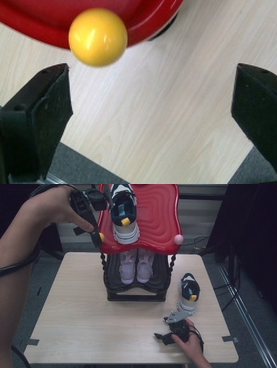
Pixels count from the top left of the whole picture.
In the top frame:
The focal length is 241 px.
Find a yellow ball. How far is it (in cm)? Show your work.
Position in the image: (98, 36)
Opposite edges: (98, 8), (98, 67)
Span in pixels = 67 - 8 = 59 px
Actual span ~ 3.0 cm
Distance = focal length * actual span / span in pixels = 241 * 3.0 / 59 = 12.3 cm
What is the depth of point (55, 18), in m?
0.143
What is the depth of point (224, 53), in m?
0.444
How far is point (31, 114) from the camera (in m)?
0.065
